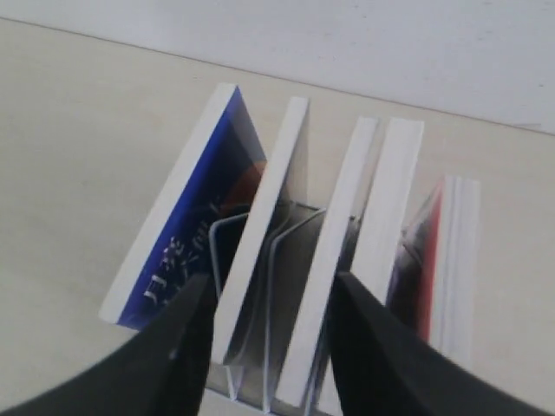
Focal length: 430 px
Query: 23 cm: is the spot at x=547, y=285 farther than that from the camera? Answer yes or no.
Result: Yes
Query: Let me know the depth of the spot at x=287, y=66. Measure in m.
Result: It's 0.484 m away.
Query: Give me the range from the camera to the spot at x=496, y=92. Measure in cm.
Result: 41.1 cm.
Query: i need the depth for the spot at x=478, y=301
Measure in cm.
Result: About 37.9 cm.
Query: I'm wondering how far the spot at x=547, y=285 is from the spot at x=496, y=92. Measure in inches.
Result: 7.2 in
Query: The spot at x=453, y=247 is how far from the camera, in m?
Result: That's 0.194 m.
